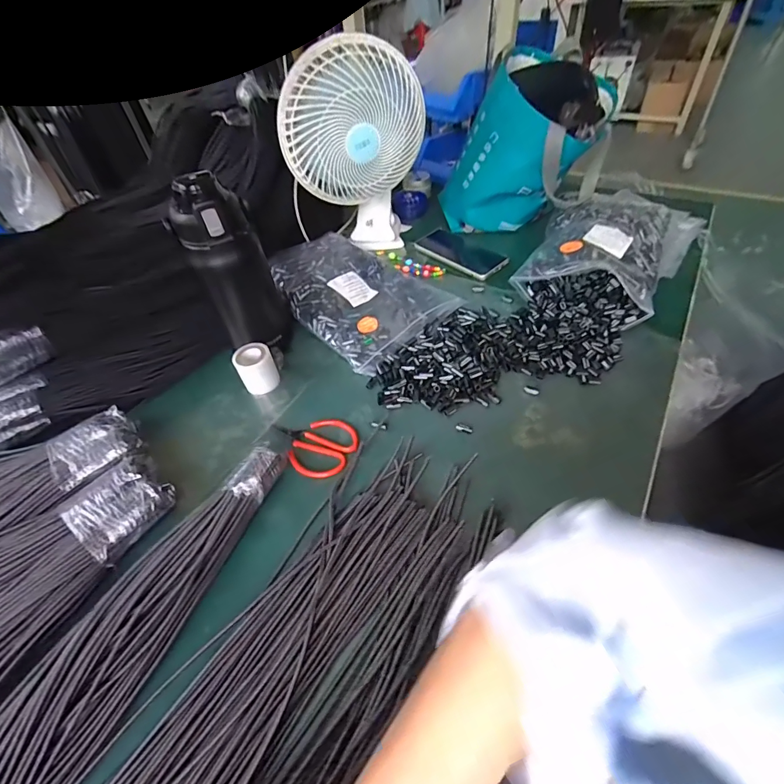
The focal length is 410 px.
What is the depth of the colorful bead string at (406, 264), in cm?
71.5
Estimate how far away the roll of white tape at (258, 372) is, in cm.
54.2
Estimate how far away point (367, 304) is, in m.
0.615
